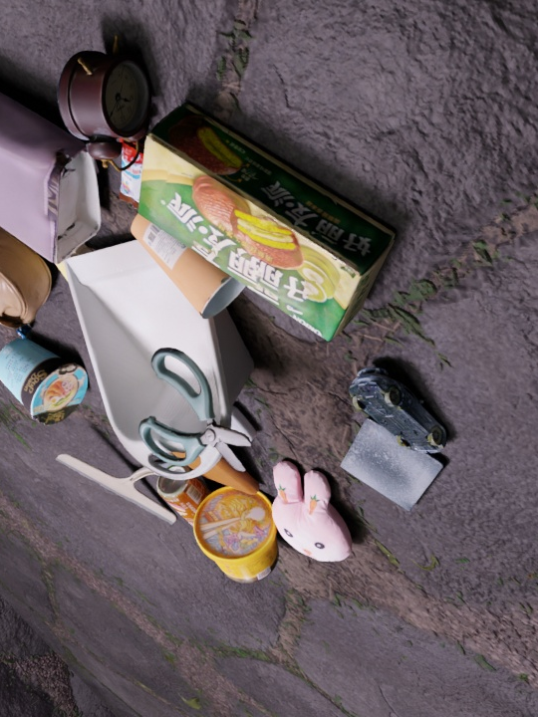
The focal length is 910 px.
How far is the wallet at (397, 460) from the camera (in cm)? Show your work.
Endpoints: (352, 442), (428, 488)
True size ≈ 10.0 cm
Size in the image = √((428 − 352)² + (488 − 442)²) = 89 px
Depth = focal length × true size ÷ size in the image = 910 × 10.0 ÷ 89 = 102.2 cm
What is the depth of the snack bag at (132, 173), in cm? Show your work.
Endpoints: (137, 141), (134, 207)
True size ≈ 6.9 cm
Size in the image = √((137 − 134)² + (207 − 141)²) = 66 px
Depth = focal length × true size ÷ size in the image = 910 × 6.9 ÷ 66 = 95.1 cm
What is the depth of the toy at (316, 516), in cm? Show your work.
Endpoints: (284, 459), (326, 562)
True size ≈ 14.8 cm
Size in the image = √((326 − 284)² + (562 − 459)²) = 111 px
Depth = focal length × true size ÷ size in the image = 910 × 14.8 ÷ 111 = 121.3 cm
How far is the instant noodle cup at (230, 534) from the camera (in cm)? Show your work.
Endpoints: (235, 489), (235, 581)
True size ≈ 13.5 cm
Size in the image = 581 − 489 = 92 px
Depth = focal length × true size ÷ size in the image = 910 × 13.5 ÷ 92 = 133.5 cm
